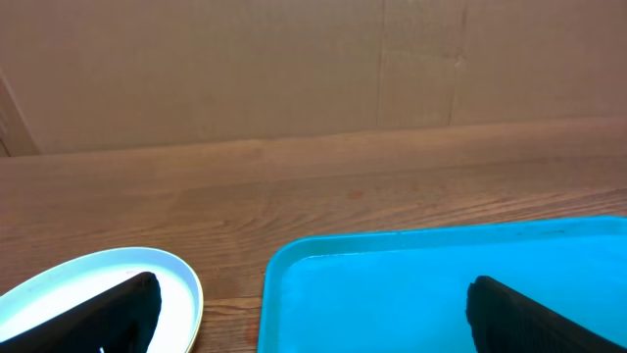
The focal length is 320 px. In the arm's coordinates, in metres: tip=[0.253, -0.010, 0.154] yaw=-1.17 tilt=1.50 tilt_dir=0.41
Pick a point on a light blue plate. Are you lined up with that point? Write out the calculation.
Light blue plate: pixel (79, 285)
Going straight down, the gripper lands: below the image
Offset right in the image: about -0.226 m
Offset up in the image: about 0.138 m
Image right, in the arm's axes = (cos(yaw), sin(yaw)) = (cos(-1.17), sin(-1.17)) = (0.390, -0.921)
Image up, in the arm's axes = (-sin(yaw), cos(yaw)) = (0.921, 0.390)
Move = offset right * image right + offset up * image up = -0.226 * (0.390, -0.921) + 0.138 * (0.921, 0.390) = (0.039, 0.262) m
Goal = tip + move = (0.253, -0.010) + (0.039, 0.262) = (0.292, 0.252) m
Distance to move = sqrt(0.039^2 + 0.262^2) = 0.265 m
Lined up (within 0.02 m)? 0.265 >= 0.02, so no
